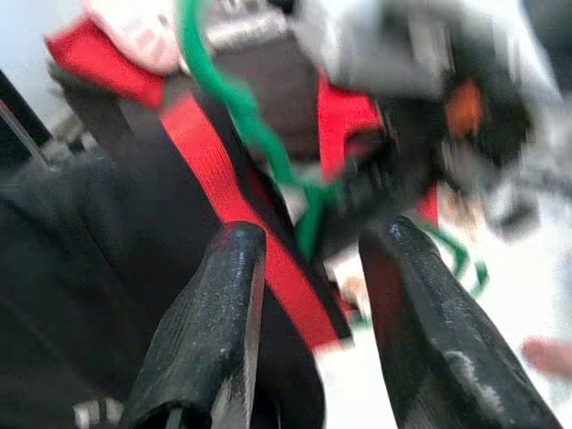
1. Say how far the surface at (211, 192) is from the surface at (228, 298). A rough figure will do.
9cm.
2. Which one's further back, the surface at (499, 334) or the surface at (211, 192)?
The surface at (211, 192).
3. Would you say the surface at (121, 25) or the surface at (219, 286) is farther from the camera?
The surface at (121, 25).
